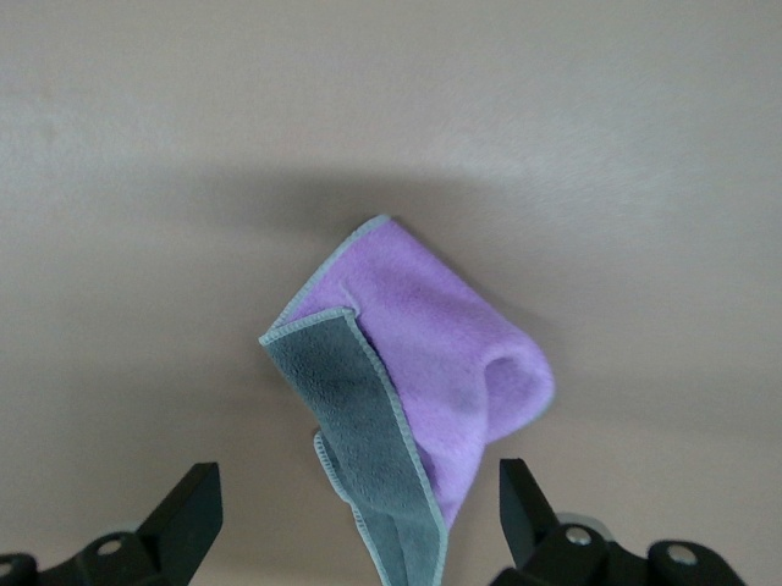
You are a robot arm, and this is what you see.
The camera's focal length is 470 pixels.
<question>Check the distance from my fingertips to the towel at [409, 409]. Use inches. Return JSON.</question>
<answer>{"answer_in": 3.5}</answer>
